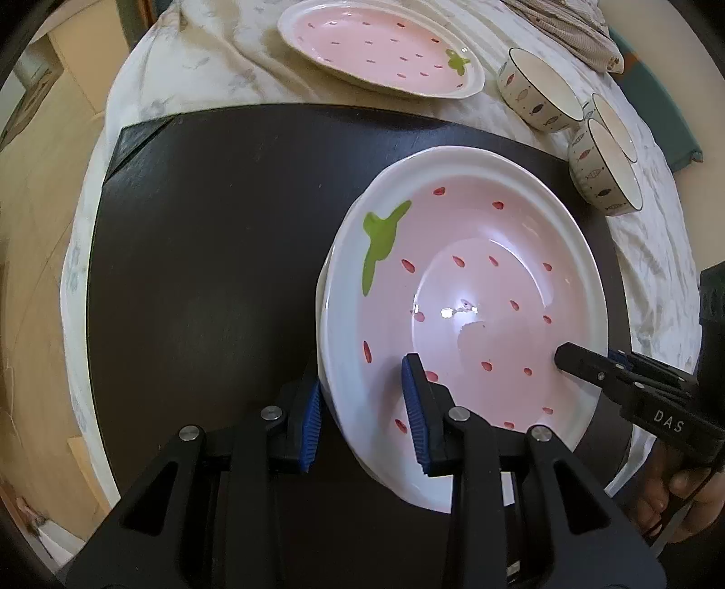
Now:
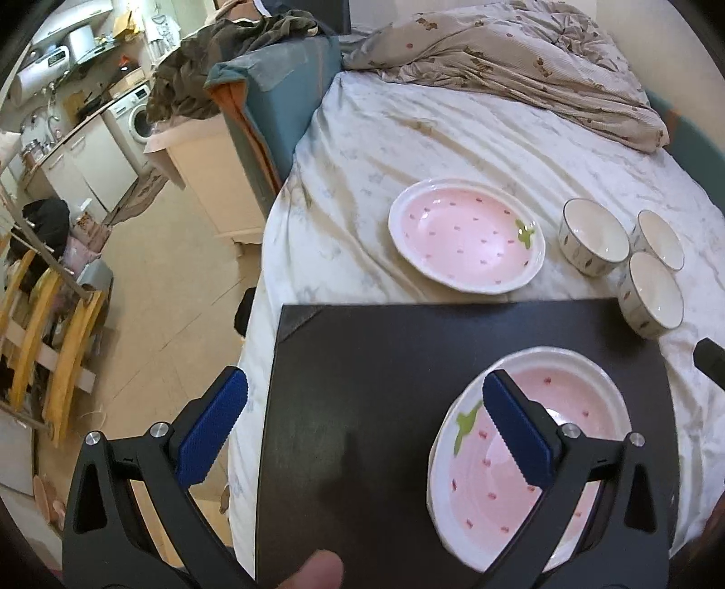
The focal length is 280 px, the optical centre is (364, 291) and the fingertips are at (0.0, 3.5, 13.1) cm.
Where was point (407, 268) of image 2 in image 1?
[295, 66]
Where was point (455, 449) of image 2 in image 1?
[364, 281]
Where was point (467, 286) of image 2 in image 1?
[378, 83]
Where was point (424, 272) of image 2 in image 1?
[317, 62]
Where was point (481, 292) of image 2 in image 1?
[398, 90]
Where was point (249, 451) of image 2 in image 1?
[77, 350]
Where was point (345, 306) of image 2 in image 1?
[201, 112]
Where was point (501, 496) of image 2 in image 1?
[446, 379]
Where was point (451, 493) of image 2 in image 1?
[364, 367]
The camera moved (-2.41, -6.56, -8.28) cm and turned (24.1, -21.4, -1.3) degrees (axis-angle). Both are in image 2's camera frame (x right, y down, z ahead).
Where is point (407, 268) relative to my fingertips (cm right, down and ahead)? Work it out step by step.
Same point in image 1: (295, 66)
Lens distortion: too large to triangulate
Estimated depth ≈ 30.3 cm
Right of the camera = (x - centre x) × depth / focal length = (407 - 364) × 30.3 / 280 = 4.7 cm
Down from the camera = (y - centre y) × depth / focal length = (268 - 291) × 30.3 / 280 = -2.5 cm
Offset = (right, down, depth) - fingertips = (4.7, -2.5, 30.3) - (0.0, 3.5, 13.1) = (4.7, -6.0, 17.2) cm
Between the fingers? no
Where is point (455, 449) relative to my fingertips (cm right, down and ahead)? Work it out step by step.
Same point in image 1: (364, 281)
Lens distortion: too large to triangulate
Estimated depth ≈ 17.4 cm
Right of the camera ≈ 6.7 cm
Down from the camera ≈ 11.6 cm
Offset = (right, down, depth) - fingertips = (6.7, 11.6, 17.4) - (0.0, 3.5, 13.1) = (6.7, 8.1, 4.3) cm
Between the fingers? no
